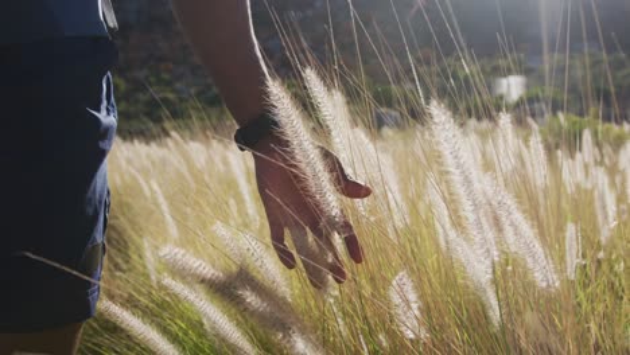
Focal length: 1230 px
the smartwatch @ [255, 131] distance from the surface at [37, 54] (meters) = 0.3
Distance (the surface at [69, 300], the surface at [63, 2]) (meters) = 0.3
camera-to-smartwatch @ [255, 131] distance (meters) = 1.4
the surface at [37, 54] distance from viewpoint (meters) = 1.3
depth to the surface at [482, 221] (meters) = 1.3
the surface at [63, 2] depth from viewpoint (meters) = 1.3
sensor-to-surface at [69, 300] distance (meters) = 1.3
